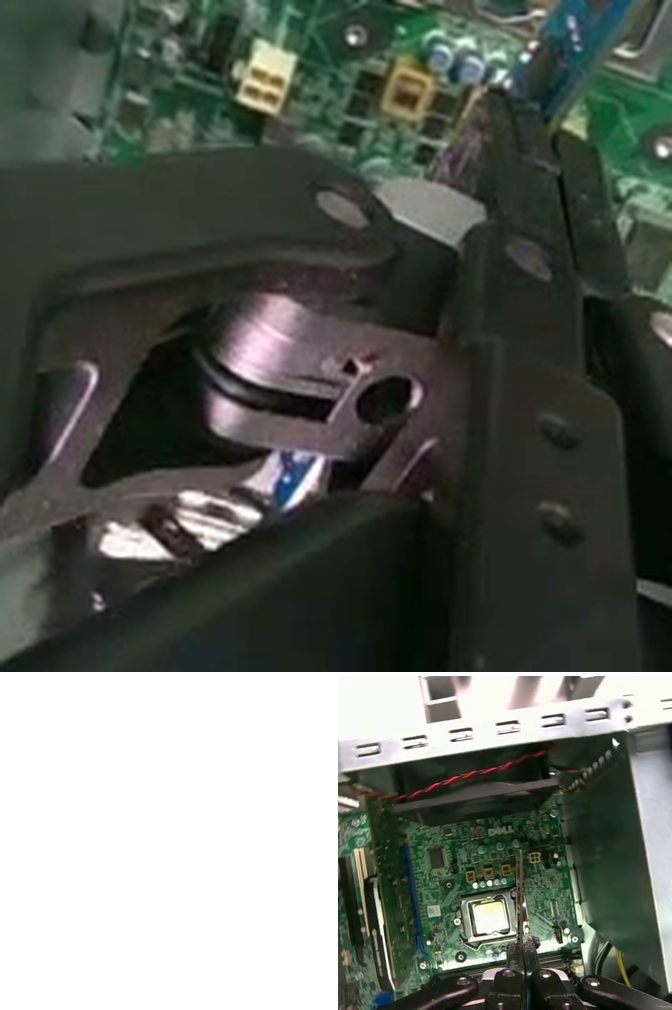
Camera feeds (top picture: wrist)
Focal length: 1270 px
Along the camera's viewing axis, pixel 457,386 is 0.101 meters out.
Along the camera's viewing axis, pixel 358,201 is 0.121 meters out.
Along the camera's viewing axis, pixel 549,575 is 0.080 meters out.
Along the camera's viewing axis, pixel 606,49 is 0.170 meters out.
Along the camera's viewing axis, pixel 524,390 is 0.098 meters out.
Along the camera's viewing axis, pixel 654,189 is 0.291 meters out.
